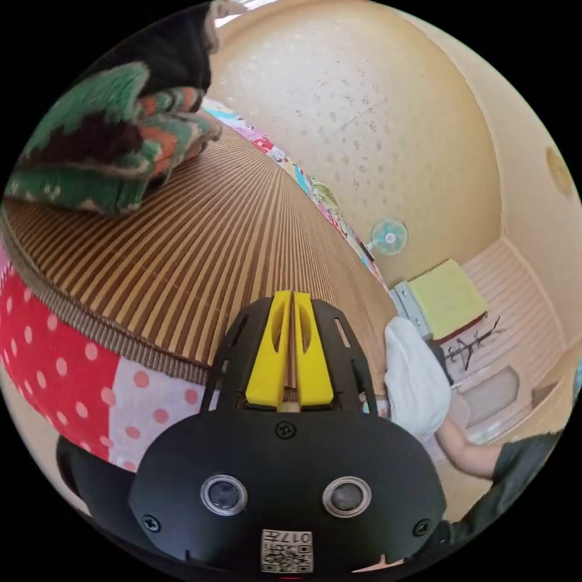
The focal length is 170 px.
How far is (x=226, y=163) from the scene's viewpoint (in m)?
0.33

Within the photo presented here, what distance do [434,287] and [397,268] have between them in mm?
825

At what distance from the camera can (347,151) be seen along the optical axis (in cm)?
140.0

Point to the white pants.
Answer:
(415,382)

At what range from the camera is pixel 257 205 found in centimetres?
33.6

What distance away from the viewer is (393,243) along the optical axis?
181.3 cm

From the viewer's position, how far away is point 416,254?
2380 millimetres

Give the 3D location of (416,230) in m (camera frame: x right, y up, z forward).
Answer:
(1.833, 0.989, 2.063)

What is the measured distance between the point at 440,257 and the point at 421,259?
1.519 ft

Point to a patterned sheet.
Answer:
(60, 357)

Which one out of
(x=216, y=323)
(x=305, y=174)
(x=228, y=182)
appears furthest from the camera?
(x=305, y=174)

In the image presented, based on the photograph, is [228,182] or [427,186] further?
[427,186]

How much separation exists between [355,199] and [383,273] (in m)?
1.37

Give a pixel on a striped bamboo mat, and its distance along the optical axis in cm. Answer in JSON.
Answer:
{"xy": [212, 242], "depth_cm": 18.6}

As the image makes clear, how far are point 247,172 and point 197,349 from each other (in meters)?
0.48

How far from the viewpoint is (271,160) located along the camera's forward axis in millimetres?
756

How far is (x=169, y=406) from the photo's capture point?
0.282 feet

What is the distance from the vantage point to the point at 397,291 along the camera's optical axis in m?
2.78

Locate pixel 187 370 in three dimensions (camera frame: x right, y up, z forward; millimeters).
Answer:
(-80, -55, 104)

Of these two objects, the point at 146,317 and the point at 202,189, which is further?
the point at 202,189
